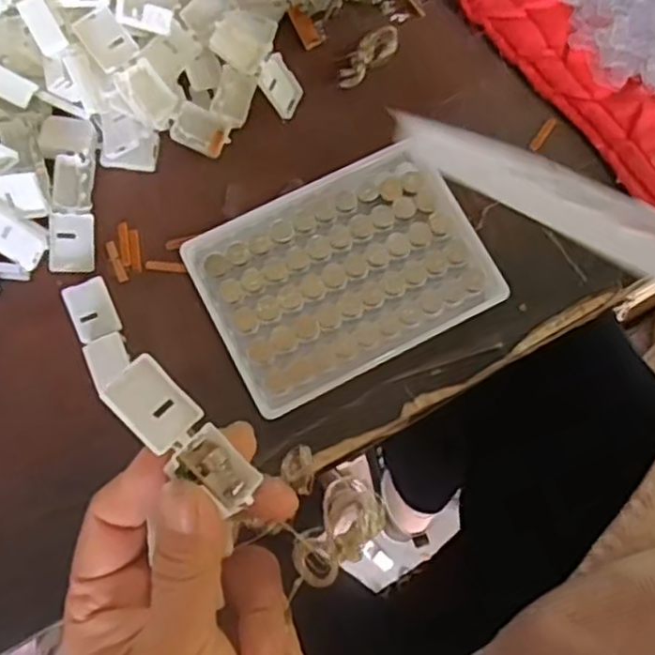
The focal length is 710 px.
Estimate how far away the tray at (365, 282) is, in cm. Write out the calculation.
Edge pixels: (221, 338), (462, 212)
Physical size ≈ 13.0 cm
Size in pixels = √((462 - 221)² + (338 - 212)²) = 272 px
Depth = focal length · physical size / size in pixels = 710 · 13.0 / 272 = 33.9 cm
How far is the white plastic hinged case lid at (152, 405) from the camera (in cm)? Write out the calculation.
Edge pixels: (120, 373), (186, 441)
Physical size ≈ 3.0 cm
Size in pixels = √((186 - 120)² + (441 - 373)²) = 95 px
Depth = focal length · physical size / size in pixels = 710 · 3.0 / 95 = 22.4 cm
